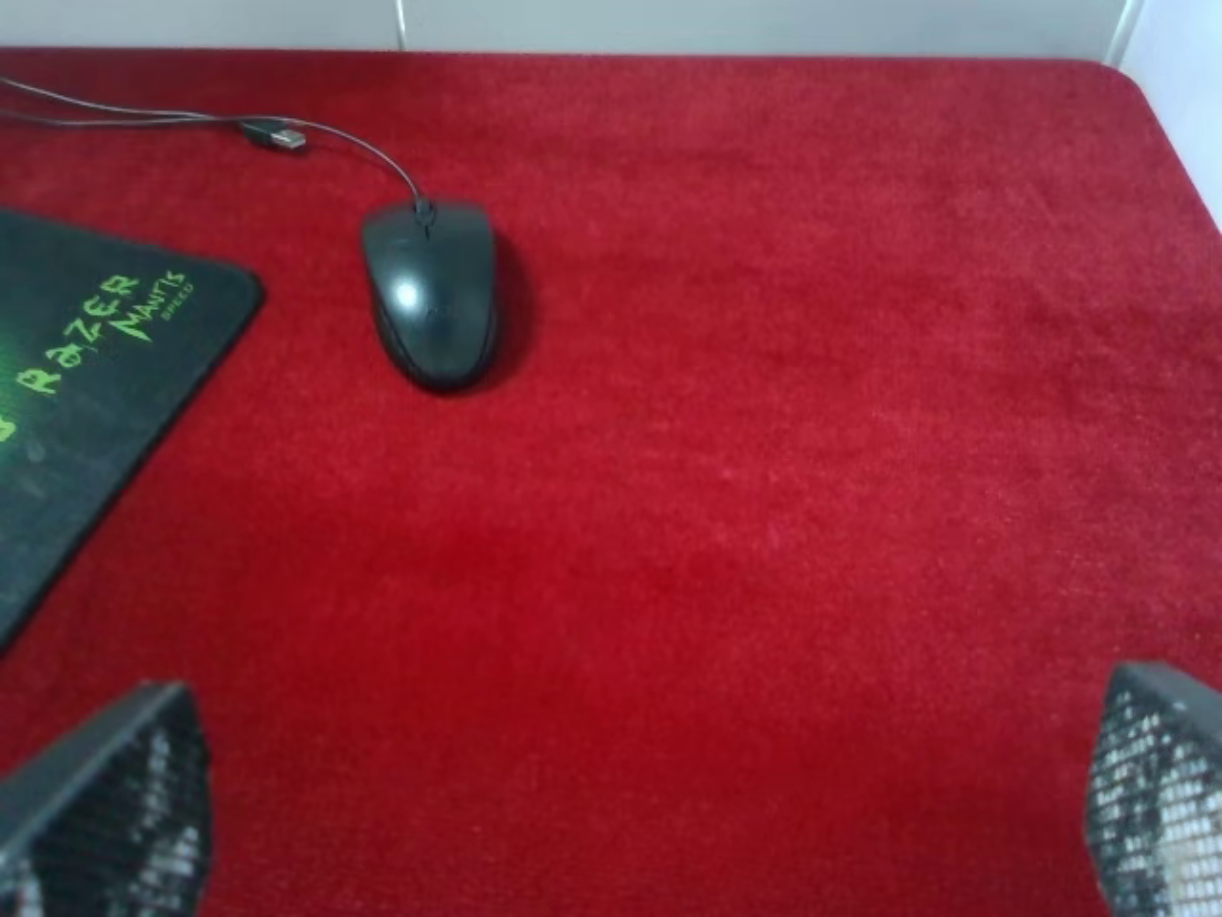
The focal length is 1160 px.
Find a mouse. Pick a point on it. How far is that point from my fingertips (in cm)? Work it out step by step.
Where the fingertips would meet: pixel (639, 748), depth ≈ 12.0 cm
Mouse: pixel (430, 249), depth ≈ 48.6 cm
Forward = object depth − fingertip depth = 48.6 − 12.0 = 36.6 cm
Right of the fingertips ≈ -7.9 cm
Down from the fingertips ≈ -11.7 cm
Straight-line distance = √(forward² + right² + down²) = √(36.6² + (-7.9)² + (-11.7)²) = 39.2 cm
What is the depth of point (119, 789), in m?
0.10
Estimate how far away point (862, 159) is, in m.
0.60
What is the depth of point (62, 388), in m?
0.48
